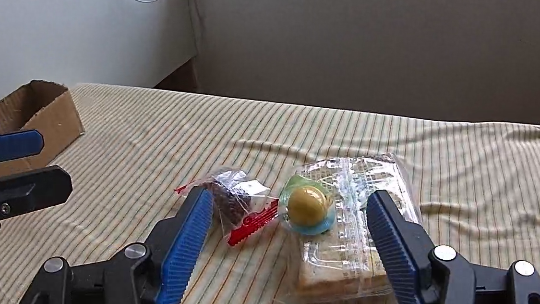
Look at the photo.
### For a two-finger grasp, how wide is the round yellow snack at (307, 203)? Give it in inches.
approx. 1 inch

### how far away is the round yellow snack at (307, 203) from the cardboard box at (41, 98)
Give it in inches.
approx. 18 inches

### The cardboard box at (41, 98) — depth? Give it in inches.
approx. 14 inches

